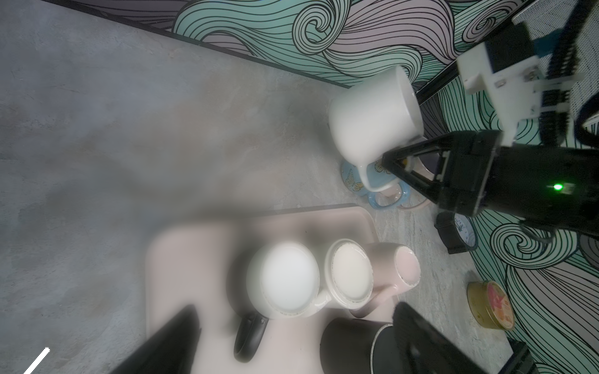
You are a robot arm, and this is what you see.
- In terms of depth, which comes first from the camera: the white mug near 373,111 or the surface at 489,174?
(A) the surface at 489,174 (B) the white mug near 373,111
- (A)
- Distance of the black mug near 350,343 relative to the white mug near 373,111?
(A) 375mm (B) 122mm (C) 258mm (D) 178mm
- (C)
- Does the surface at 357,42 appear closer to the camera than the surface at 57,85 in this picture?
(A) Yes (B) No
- (B)
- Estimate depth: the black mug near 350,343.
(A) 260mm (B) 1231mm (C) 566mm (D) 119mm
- (A)
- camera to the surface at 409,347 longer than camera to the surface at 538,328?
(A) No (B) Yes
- (A)
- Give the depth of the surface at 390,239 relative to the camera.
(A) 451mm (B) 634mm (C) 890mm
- (A)
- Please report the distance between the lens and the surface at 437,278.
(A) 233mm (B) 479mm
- (B)
